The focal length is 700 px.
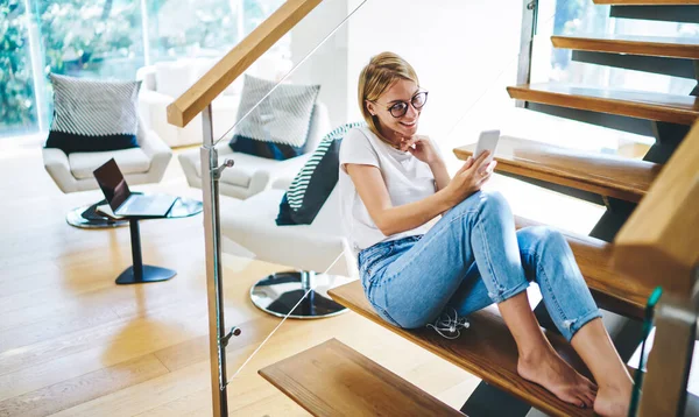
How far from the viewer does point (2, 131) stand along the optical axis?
6500 millimetres

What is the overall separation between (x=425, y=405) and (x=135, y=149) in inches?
127

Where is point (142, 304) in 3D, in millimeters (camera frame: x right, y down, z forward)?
(-961, 447, 3232)

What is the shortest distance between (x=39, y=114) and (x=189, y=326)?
4.55 metres

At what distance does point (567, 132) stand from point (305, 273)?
4.38 ft

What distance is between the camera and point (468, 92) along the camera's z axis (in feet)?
7.71

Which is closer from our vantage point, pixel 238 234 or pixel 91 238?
pixel 238 234

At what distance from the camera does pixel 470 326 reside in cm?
181

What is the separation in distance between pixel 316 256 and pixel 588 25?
1376 mm

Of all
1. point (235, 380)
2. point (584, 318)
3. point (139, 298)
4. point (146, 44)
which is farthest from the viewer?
point (146, 44)

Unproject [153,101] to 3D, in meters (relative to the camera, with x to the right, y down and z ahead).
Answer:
(-1.78, -0.97, 6.31)

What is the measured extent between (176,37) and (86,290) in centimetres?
455

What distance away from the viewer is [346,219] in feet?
6.32

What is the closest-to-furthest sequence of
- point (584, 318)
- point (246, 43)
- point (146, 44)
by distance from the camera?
point (584, 318)
point (246, 43)
point (146, 44)

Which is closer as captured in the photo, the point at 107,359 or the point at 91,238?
the point at 107,359

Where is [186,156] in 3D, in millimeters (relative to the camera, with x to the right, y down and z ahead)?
(-992, -316, 4246)

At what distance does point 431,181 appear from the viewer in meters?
1.94

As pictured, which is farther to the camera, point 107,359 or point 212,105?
point 107,359

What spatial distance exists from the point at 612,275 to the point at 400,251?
546 millimetres

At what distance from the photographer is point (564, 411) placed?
56.8 inches

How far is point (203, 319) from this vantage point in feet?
10.1

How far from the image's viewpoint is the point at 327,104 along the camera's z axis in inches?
82.4

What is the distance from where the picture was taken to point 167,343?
2.87 metres
